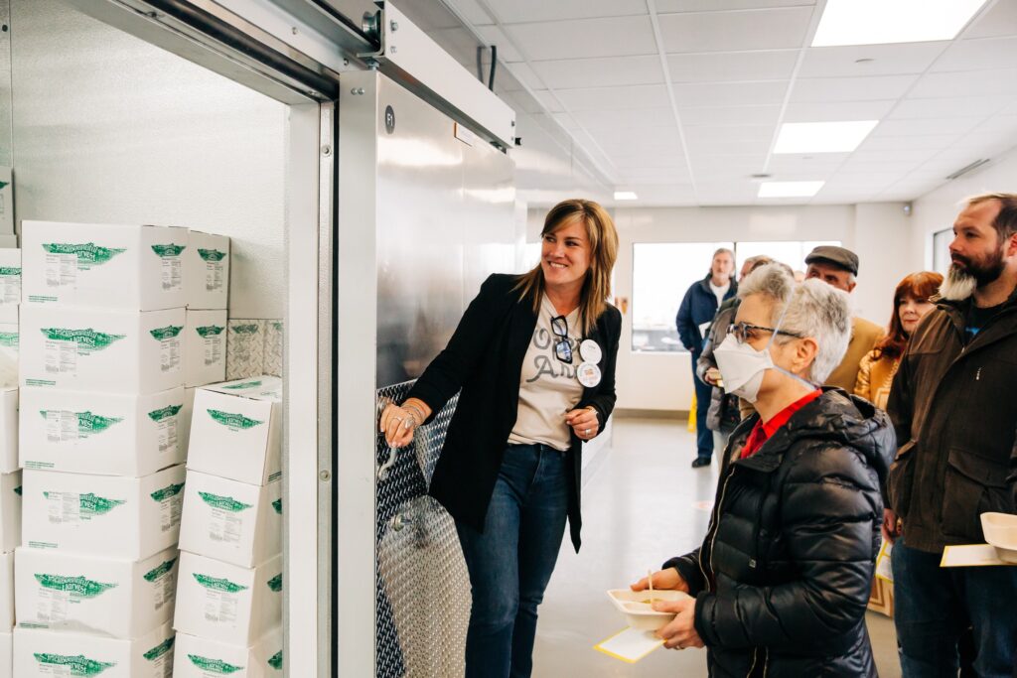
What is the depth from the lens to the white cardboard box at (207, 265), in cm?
249.6
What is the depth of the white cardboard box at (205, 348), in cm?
251.6
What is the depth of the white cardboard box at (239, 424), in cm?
224.2
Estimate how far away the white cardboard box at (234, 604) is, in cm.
225.6
